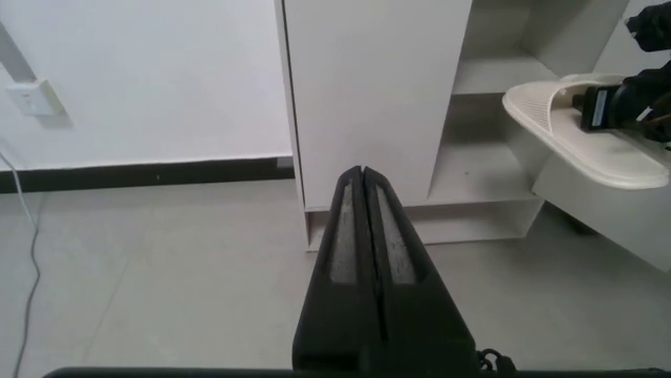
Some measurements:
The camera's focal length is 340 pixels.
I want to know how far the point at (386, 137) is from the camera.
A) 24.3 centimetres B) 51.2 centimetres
B) 51.2 centimetres
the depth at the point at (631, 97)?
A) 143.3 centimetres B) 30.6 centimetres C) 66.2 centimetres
B) 30.6 centimetres
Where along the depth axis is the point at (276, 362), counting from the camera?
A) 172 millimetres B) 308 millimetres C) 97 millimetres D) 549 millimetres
D) 549 millimetres
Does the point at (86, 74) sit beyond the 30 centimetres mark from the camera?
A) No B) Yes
B) Yes
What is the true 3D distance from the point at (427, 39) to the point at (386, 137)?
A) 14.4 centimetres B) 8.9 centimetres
A) 14.4 centimetres
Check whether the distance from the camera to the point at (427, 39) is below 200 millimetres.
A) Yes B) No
B) No
